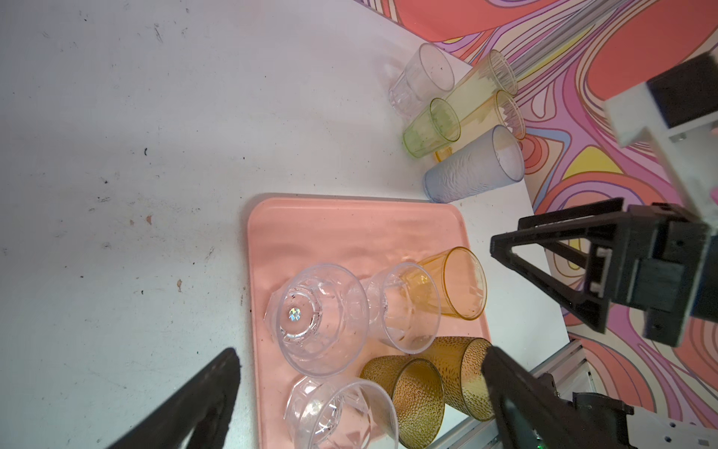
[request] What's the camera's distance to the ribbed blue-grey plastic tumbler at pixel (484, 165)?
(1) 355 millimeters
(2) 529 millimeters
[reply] 1
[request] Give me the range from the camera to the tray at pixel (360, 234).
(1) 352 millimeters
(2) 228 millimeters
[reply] 1
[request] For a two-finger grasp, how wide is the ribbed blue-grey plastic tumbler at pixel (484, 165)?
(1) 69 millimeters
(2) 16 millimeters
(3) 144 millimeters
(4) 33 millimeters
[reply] 1
